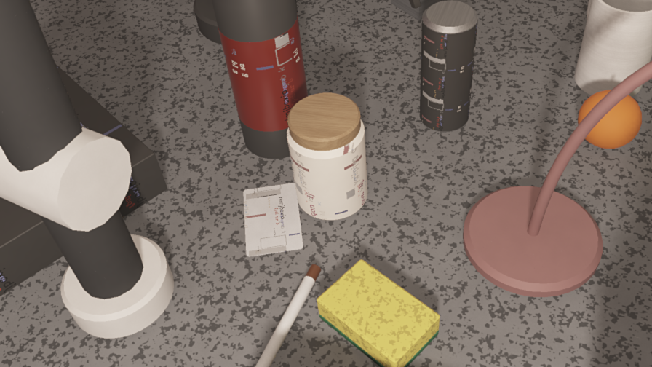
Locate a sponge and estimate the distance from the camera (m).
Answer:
(378,316), 0.558 m

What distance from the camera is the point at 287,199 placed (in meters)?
0.691

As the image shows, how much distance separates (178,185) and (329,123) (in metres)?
0.203

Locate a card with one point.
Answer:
(272,220)

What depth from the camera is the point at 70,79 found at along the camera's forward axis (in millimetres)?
771

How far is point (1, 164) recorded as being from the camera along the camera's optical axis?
18.98 inches

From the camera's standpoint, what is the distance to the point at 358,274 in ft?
1.928

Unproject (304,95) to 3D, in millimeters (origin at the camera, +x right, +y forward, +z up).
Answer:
(-22, 702, 90)

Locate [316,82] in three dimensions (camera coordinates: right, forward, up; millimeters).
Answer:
(-12, 816, 120)

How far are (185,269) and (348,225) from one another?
15.9 cm

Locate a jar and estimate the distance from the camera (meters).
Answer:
(328, 155), 0.600 meters

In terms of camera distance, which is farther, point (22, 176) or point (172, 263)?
point (172, 263)

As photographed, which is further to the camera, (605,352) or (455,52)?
(455,52)

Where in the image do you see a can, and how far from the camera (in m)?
(447, 65), 0.670 m

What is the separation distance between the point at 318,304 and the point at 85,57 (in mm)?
511

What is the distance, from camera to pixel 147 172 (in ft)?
2.243

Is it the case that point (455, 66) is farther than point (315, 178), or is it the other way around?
point (455, 66)

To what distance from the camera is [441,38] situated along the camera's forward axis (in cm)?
65.0

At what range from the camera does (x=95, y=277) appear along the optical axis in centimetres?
56.1

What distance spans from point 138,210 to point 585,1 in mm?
615

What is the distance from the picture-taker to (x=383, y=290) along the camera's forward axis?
1.886 feet
